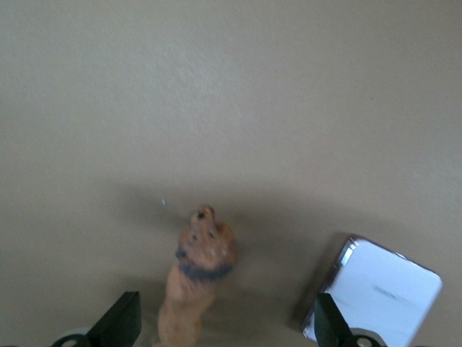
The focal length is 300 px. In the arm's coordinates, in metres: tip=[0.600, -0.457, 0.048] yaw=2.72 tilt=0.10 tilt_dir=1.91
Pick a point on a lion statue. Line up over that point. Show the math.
Lion statue: at (193, 287)
Going straight down, the gripper lands at: (228, 280)
Gap right in the image ≈ -0.021 m
Gap up in the image ≈ -0.002 m
Image right, in the arm's axes = (cos(yaw), sin(yaw)) = (cos(2.72), sin(2.72)) = (-0.912, 0.409)
Image up, in the arm's axes = (-sin(yaw), cos(yaw)) = (-0.409, -0.912)
Move = gap right × image right + gap up × image up = -0.021 × (-0.912, 0.409) + (-0.002) × (-0.409, -0.912) = (0.020, -0.007) m
New position = tip + move = (0.600, -0.457) + (0.020, -0.007) = (0.620, -0.464) m
Length of the move = √(0.020² + (-0.007)²) = 0.021 m
Lined up to begin with (within 0.02 m)? 0.021 ≥ 0.02, so no
